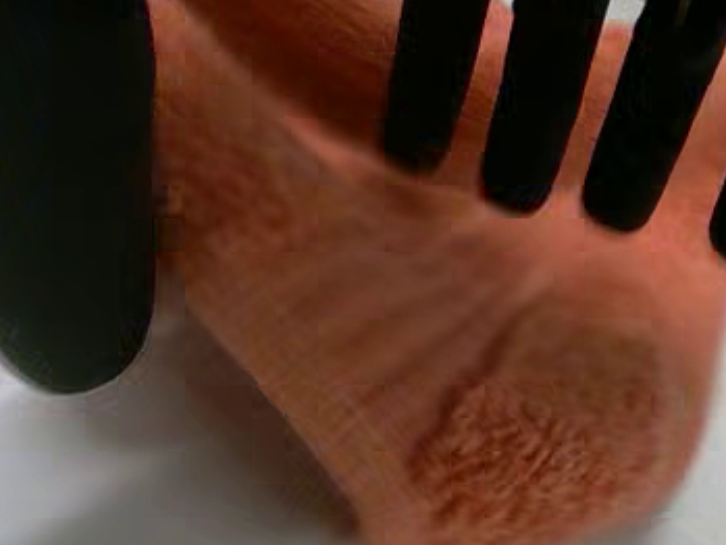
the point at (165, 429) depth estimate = 126 millimeters.
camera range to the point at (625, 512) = 136 millimeters.
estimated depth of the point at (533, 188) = 150 millimeters.
